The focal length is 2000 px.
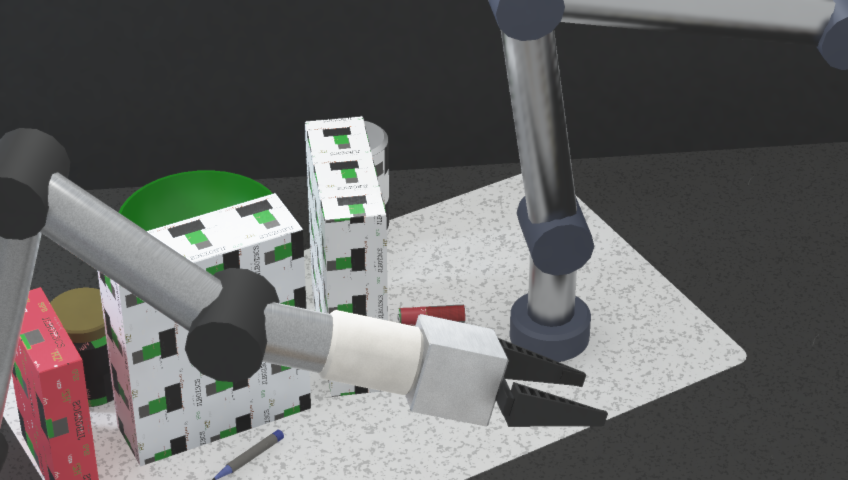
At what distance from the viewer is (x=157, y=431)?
1.806 metres

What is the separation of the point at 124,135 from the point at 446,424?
2.375 feet

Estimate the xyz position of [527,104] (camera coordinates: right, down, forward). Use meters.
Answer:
(0.091, -0.119, 1.762)

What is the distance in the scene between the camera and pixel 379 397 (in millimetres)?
1895

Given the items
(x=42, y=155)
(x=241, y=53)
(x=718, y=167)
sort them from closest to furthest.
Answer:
(x=42, y=155)
(x=718, y=167)
(x=241, y=53)

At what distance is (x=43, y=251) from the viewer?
81.61 inches

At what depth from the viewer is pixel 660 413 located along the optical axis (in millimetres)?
1879

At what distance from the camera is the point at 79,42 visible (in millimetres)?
2319

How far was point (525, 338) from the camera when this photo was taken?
192.3cm

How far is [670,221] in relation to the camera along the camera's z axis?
6.935 ft

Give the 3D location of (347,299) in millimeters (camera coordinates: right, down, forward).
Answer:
(-70, 54, 1825)

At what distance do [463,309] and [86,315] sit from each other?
0.372 metres

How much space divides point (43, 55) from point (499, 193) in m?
0.575

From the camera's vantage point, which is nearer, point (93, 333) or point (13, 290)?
point (13, 290)

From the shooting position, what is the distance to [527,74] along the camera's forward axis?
68.52 inches

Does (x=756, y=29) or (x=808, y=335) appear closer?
(x=756, y=29)

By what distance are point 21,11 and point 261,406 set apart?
67.7 centimetres

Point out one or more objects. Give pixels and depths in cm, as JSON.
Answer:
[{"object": "pen", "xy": [250, 454], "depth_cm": 182.2}, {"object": "battery", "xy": [438, 311], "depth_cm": 196.9}]
